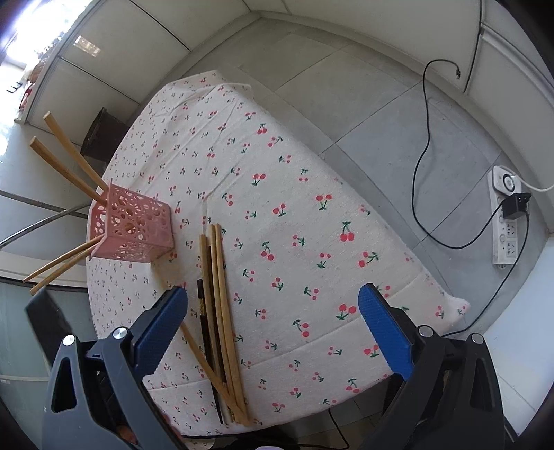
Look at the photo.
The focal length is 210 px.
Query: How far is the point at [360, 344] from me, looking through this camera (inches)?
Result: 5.9
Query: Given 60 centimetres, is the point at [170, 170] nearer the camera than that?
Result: Yep.
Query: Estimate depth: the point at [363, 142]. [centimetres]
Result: 44.1
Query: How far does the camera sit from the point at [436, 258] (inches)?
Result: 13.3
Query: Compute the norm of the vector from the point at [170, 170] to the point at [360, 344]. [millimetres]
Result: 333
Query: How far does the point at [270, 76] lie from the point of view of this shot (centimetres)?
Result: 60.8
